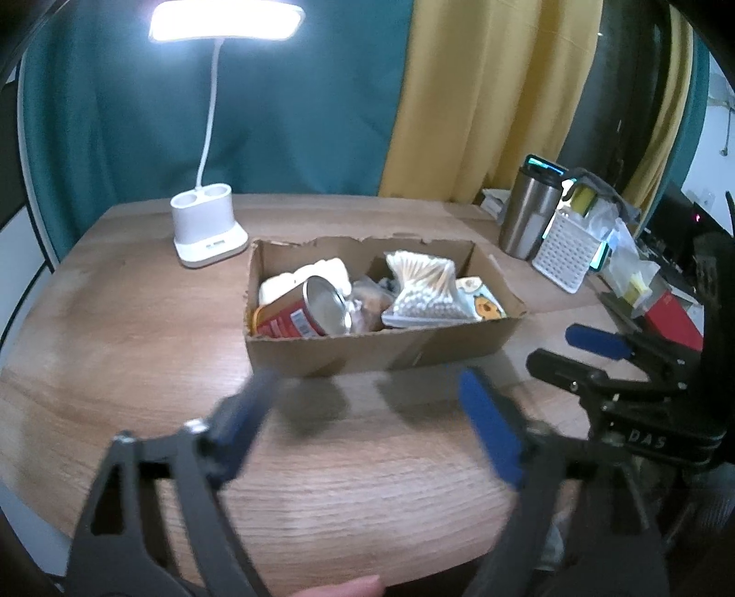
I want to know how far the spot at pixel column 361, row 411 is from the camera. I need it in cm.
22.7 centimetres

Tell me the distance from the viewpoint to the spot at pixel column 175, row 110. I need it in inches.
12.8 inches

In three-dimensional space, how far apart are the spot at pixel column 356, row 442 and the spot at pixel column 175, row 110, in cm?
56.2 centimetres

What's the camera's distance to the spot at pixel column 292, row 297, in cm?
20.0 centimetres

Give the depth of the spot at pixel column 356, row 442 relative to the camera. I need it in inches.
8.1 inches

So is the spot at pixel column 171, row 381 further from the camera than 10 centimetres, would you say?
Yes

